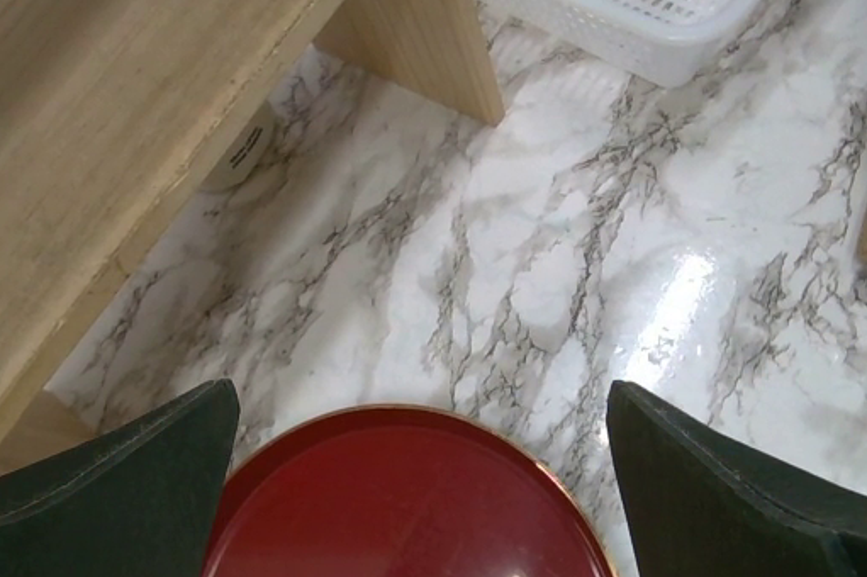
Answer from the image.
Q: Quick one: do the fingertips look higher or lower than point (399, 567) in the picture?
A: higher
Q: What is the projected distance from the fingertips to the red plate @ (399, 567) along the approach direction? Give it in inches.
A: 2.6 inches
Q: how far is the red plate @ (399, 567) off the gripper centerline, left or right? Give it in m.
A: 0.024 meters to the left
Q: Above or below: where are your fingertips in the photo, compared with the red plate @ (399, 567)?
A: above
